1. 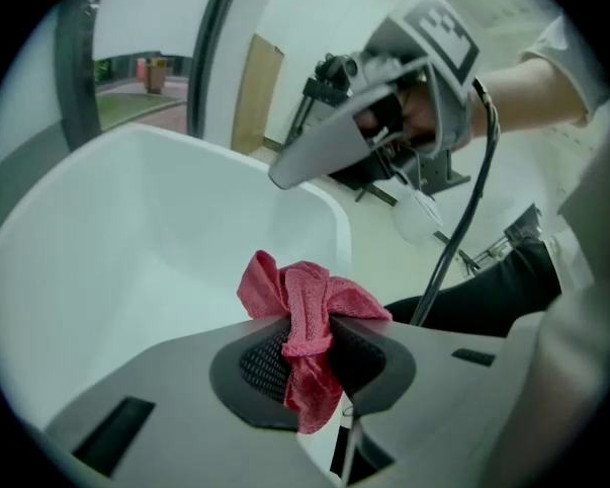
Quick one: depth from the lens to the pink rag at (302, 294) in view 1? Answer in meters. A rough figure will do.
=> Roughly 0.10 m
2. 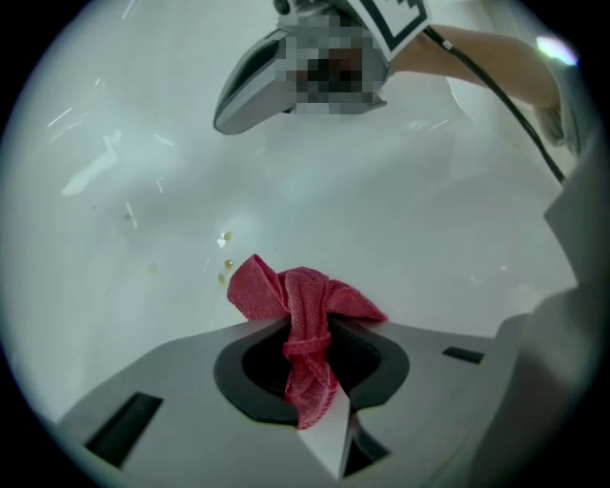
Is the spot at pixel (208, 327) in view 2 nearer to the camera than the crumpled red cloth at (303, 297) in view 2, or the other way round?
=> The crumpled red cloth at (303, 297) in view 2
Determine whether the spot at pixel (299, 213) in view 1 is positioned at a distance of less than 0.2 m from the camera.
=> No
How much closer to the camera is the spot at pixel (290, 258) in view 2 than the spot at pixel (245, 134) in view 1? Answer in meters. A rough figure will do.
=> 0.92 m
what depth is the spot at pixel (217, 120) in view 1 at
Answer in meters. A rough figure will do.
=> Roughly 0.86 m
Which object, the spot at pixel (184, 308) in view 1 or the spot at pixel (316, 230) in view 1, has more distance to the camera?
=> The spot at pixel (184, 308) in view 1
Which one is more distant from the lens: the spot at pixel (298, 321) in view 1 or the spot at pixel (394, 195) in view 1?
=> The spot at pixel (394, 195) in view 1
